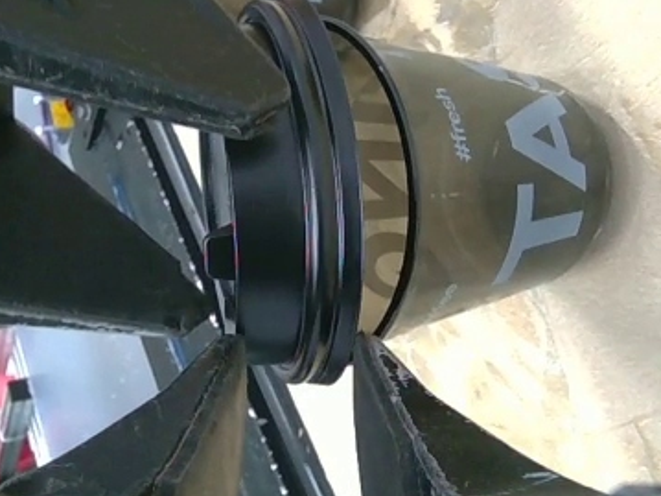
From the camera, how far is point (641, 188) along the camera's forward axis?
21.2 centimetres

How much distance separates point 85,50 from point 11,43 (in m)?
0.010

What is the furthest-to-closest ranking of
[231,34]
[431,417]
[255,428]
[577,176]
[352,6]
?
1. [255,428]
2. [352,6]
3. [577,176]
4. [231,34]
5. [431,417]

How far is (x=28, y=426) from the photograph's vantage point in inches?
36.82

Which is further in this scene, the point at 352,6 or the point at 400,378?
the point at 352,6

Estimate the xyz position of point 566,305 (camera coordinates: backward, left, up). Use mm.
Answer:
(-238, -76, -19)

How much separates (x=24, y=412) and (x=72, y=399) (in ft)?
0.739

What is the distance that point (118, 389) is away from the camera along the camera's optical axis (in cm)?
60.1

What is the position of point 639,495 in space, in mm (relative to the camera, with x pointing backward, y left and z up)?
(-33, -14, -11)

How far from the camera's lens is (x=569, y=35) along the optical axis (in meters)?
0.226

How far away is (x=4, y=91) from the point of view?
0.615 ft

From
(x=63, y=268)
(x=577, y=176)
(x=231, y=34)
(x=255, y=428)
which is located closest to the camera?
(x=231, y=34)

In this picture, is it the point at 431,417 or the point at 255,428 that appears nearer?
the point at 431,417

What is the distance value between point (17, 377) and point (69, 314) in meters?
0.854

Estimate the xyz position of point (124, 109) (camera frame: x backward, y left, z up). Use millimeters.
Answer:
(-115, 33, 22)

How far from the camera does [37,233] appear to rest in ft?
0.567

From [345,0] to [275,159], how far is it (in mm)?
172

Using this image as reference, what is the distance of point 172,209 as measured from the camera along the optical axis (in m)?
0.486

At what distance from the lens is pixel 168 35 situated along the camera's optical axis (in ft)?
0.385

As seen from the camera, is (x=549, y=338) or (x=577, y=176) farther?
(x=549, y=338)

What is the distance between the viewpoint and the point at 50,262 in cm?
16.8

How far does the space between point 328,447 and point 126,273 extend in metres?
0.218

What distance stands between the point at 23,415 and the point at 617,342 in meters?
0.865
